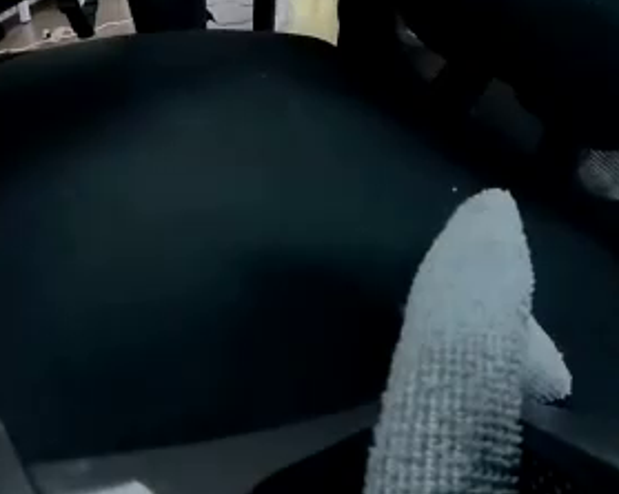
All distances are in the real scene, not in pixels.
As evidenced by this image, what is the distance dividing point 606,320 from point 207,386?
197 mm

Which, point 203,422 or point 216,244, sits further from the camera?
point 216,244

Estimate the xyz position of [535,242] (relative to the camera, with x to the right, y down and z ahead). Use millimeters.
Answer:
(143, -2, 181)

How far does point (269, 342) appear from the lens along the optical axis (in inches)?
5.12

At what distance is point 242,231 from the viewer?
170 millimetres

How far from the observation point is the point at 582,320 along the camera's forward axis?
13.5 centimetres

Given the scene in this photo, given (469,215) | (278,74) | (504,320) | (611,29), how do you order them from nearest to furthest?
(504,320) < (469,215) < (611,29) < (278,74)

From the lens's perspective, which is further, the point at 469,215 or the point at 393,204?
the point at 393,204

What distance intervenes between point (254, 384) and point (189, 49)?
0.991 feet

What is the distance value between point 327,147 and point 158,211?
0.112m

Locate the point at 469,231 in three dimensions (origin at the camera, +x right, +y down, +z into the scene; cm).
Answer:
(4.7, -0.5, 9.2)

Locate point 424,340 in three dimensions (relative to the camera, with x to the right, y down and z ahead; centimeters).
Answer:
(2.7, 2.4, 7.9)

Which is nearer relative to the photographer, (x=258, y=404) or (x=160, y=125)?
(x=258, y=404)

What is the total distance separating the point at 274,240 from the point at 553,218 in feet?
0.661

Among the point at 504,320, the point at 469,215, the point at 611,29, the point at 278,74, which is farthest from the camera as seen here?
the point at 278,74

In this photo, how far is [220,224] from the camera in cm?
17.2

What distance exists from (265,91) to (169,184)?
0.409 ft

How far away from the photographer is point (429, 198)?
20.1 cm

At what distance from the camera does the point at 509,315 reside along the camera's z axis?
7.4cm

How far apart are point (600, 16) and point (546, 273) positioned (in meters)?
0.211

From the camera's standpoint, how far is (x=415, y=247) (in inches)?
6.68

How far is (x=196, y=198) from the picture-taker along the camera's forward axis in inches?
7.21

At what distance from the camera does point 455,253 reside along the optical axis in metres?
0.091
